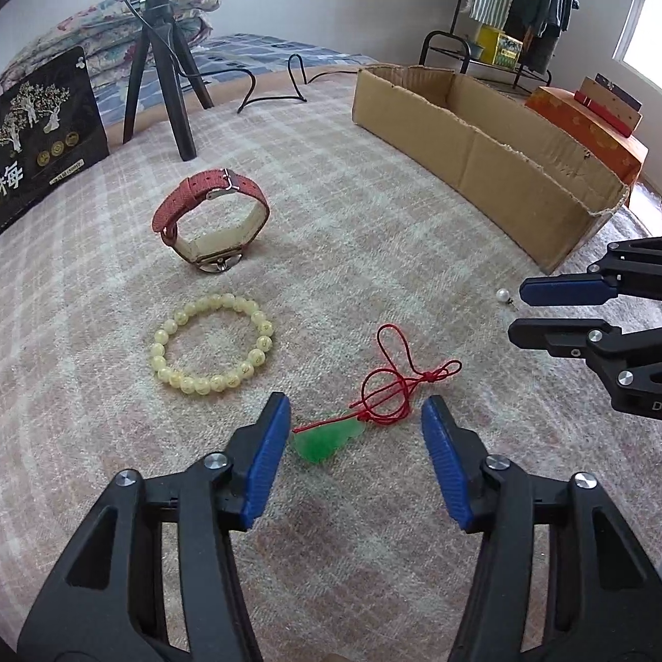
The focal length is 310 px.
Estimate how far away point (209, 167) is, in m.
0.216
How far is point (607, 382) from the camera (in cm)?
9.4
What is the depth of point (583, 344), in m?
0.112
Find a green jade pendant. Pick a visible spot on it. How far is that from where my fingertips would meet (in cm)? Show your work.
Where the fingertips would meet: pixel (352, 403), depth ≈ 13.1 cm
Green jade pendant: pixel (326, 441), depth ≈ 12.2 cm
Ahead = object depth − fingertip depth = 12.2 − 13.1 = -0.9 cm
Right of the fingertips ≈ -1.1 cm
Down from the fingertips ≈ 1.4 cm
Total distance = √(ahead² + right² + down²) = √((-0.9)² + (-1.1)² + 1.4²) = 2.0 cm
